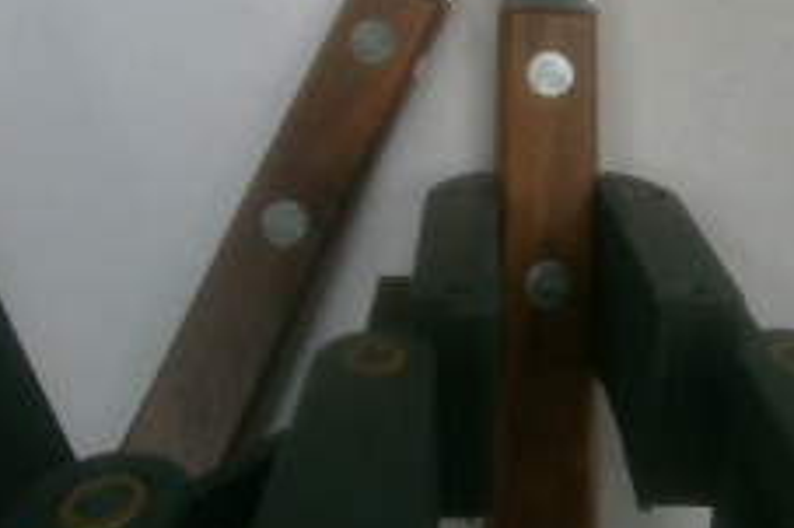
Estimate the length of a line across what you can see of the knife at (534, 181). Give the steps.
Physical size ≈ 1.0 cm
Endpoints: (501, 181), (592, 181)
Apparent size = 592 - 501 = 91 px
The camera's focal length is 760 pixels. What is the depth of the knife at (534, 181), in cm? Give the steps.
Depth = focal length × physical size / apparent size = 760 × 1.0 / 91 = 8.4 cm
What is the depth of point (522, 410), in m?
0.085
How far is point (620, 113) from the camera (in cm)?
11.4
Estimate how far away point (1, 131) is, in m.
0.112
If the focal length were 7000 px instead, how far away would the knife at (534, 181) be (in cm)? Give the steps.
Depth = focal length × physical size / apparent size = 7000 × 1.0 / 91 = 76.9 cm
